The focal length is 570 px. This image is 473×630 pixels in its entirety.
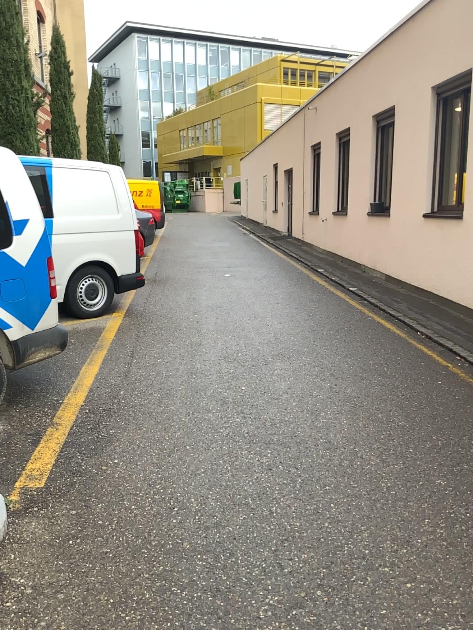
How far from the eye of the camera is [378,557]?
8.07 ft

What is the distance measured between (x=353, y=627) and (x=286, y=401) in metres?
2.28

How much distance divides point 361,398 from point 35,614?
2906 mm

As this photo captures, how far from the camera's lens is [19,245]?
12.8 ft

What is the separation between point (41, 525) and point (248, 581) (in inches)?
40.2

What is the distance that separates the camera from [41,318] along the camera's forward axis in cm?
401

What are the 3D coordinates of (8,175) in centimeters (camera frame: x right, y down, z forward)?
(-151, -93, 381)

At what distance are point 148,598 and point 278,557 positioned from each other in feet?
1.89

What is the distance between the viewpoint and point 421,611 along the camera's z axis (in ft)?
7.07

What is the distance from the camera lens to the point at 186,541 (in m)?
2.56

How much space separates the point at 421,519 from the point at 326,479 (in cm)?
55

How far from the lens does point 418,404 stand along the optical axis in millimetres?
4337

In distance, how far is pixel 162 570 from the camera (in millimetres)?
2355

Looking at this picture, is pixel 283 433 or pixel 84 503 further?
pixel 283 433

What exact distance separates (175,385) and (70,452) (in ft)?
4.19

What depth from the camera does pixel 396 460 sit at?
3379 millimetres

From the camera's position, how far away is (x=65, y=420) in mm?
3829

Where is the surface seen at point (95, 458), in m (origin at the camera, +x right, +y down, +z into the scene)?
(-0.83, 0.84, 3.34)

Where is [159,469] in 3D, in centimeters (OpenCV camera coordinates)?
(-43, 87, 323)
